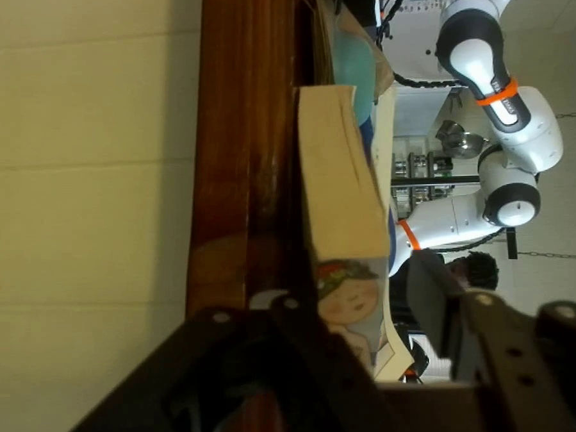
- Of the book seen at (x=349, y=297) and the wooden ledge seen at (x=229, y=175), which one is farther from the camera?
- The wooden ledge
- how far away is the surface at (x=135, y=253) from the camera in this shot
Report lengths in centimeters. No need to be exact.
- 28 centimeters
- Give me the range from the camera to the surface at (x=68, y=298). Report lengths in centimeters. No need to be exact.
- 28 centimeters
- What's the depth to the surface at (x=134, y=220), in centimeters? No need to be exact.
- 28 centimeters
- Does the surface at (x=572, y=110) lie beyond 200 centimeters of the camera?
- Yes
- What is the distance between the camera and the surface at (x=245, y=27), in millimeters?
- 220 millimeters
